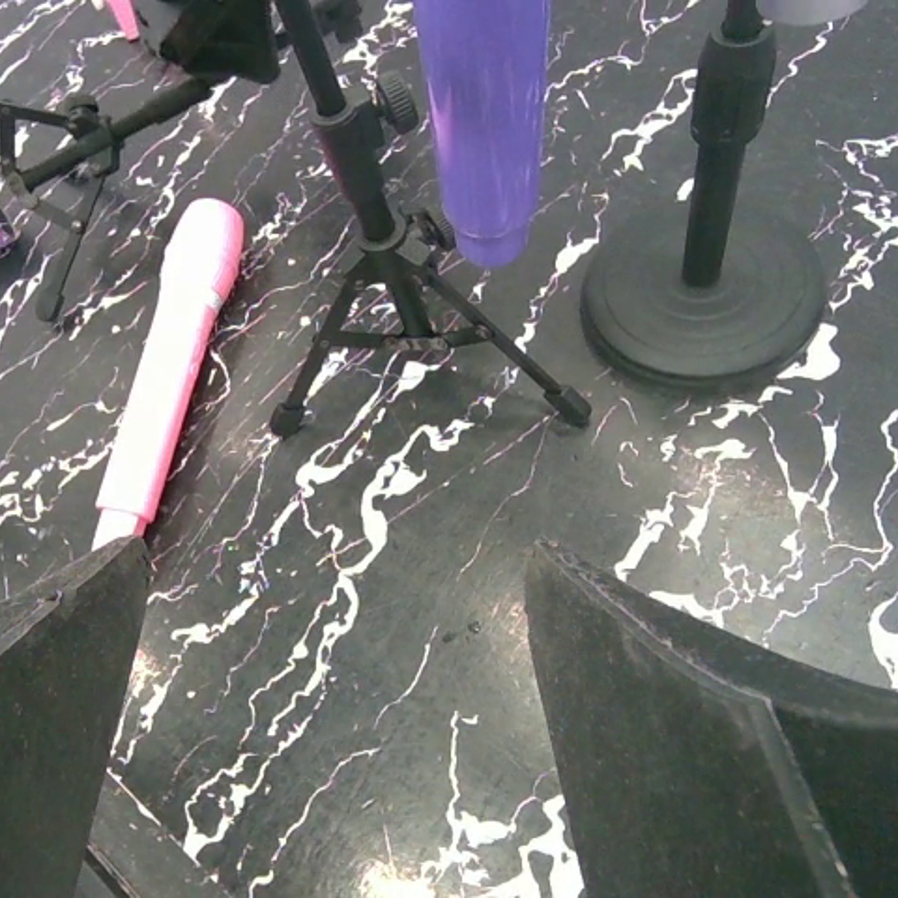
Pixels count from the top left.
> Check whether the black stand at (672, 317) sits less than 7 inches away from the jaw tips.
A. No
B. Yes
A
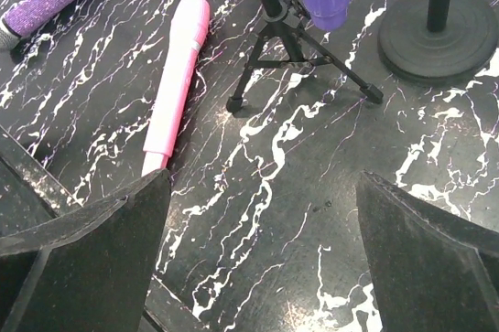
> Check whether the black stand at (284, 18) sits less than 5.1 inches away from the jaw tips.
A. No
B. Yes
A
